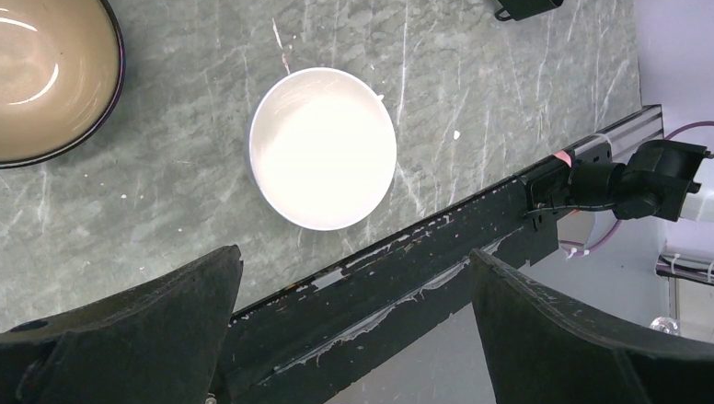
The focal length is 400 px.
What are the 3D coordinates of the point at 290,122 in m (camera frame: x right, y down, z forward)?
(-0.049, -0.059, 0.298)

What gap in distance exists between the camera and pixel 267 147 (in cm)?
28.0

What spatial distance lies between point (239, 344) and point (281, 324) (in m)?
0.038

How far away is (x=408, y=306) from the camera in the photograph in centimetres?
42.0

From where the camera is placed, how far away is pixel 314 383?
1.211 feet

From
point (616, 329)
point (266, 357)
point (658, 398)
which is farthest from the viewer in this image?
point (266, 357)

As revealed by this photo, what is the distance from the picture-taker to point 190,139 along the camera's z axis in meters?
0.304

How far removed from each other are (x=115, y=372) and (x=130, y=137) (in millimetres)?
248

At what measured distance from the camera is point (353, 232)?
38.4cm

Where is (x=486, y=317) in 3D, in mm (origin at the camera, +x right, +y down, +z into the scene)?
(41, 36, 124)

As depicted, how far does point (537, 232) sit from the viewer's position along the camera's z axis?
1.720 feet

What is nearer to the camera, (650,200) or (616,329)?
(616,329)

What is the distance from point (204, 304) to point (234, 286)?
0.085 feet

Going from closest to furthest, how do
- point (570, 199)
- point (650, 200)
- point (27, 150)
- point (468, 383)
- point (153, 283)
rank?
point (153, 283)
point (27, 150)
point (650, 200)
point (468, 383)
point (570, 199)

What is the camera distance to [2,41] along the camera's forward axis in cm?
23.9

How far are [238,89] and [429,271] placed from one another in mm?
266

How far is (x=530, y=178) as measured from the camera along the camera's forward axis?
0.509 m

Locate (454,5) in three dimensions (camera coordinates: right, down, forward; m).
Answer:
(0.104, -0.210, 0.423)

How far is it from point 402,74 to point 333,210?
0.171 m

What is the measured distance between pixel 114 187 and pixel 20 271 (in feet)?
0.248

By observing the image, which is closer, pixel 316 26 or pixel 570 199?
pixel 316 26

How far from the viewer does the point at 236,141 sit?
0.321m

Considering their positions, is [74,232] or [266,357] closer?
[74,232]
